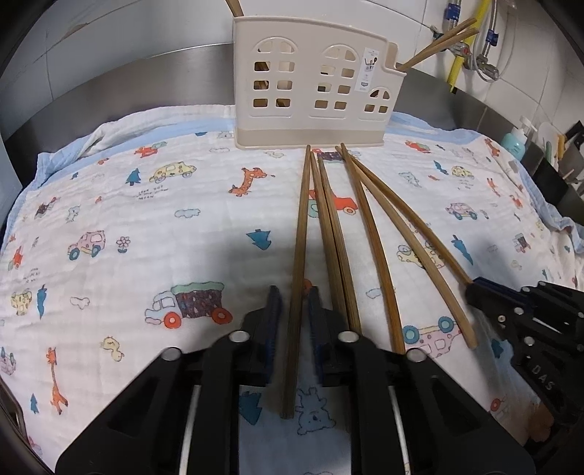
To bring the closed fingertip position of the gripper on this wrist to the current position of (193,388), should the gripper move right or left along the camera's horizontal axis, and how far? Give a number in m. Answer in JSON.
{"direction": "left", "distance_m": 0.038}

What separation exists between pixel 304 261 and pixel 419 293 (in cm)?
8.4

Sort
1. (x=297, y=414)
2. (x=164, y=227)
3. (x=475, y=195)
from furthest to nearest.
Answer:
(x=475, y=195)
(x=164, y=227)
(x=297, y=414)

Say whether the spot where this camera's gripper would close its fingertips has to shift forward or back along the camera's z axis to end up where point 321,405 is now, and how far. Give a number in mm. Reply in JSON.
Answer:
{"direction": "back", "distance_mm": 40}

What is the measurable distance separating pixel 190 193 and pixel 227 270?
0.084 meters

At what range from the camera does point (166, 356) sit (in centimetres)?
6.2

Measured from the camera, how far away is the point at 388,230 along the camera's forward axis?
17.0cm

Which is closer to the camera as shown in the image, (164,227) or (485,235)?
(164,227)

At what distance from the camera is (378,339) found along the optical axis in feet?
0.378

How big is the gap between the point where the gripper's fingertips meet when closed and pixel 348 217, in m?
0.079

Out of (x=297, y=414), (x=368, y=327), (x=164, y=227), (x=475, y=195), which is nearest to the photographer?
(x=297, y=414)

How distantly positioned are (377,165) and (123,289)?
26.2 cm

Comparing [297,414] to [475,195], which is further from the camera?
[475,195]

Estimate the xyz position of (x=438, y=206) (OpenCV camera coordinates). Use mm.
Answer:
(152, -31, 200)

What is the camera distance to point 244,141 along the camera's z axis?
222mm

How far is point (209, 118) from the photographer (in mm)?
261

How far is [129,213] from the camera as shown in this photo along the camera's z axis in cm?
15.4

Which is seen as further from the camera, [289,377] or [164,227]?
[164,227]

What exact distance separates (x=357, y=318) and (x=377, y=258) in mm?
48

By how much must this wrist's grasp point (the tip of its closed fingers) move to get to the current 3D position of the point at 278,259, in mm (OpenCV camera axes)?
(-10, -19, 14)

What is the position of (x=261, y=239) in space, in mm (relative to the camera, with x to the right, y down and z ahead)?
(-22, 2, 153)

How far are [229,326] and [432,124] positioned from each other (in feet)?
1.775

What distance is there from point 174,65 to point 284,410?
0.370 meters

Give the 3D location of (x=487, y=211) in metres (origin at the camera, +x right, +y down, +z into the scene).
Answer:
(0.253, -0.032, 0.213)

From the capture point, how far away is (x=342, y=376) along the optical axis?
0.066m

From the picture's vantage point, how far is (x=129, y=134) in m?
0.225

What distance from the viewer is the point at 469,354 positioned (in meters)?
0.106
